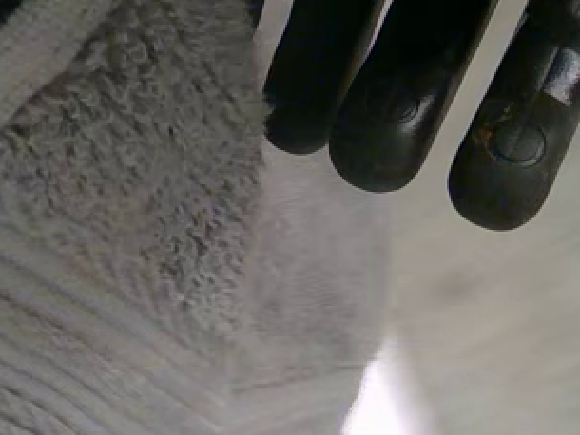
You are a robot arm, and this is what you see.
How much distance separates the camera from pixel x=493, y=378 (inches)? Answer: about 23.4 in
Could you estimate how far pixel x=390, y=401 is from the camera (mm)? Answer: about 616 mm
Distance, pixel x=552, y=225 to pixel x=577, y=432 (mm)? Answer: about 157 mm
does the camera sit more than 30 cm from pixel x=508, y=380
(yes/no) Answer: yes
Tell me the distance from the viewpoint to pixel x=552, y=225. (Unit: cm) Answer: about 58.3 cm
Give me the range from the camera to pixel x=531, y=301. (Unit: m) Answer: about 0.586 m
